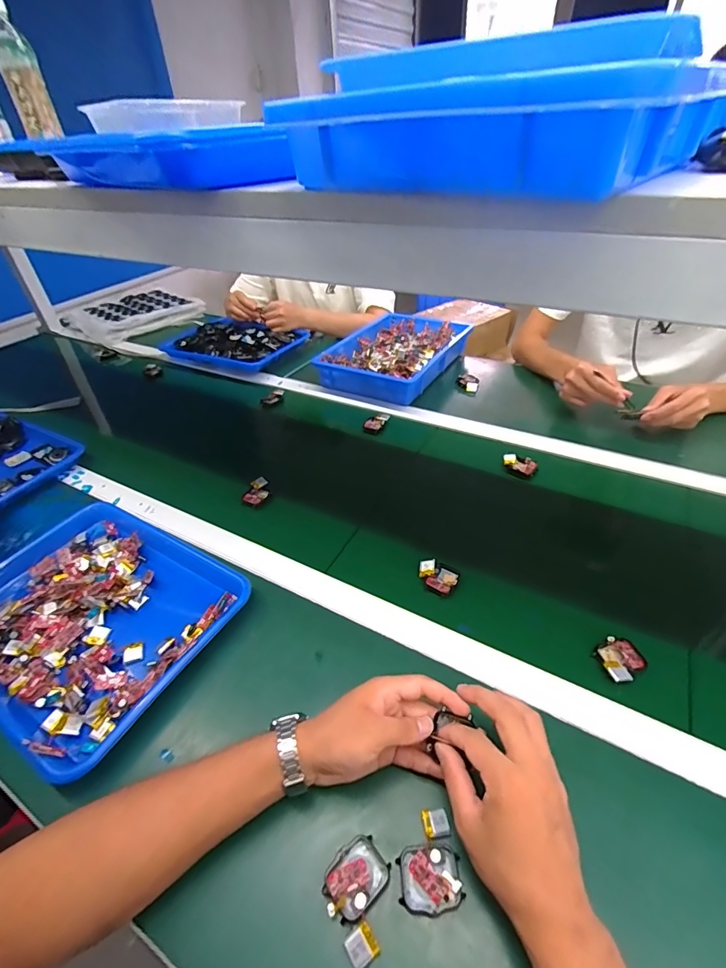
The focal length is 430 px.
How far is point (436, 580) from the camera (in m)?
0.540
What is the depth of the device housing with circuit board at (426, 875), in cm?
32.5
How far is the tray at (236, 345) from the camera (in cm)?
108.8
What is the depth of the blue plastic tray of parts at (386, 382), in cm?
98.9
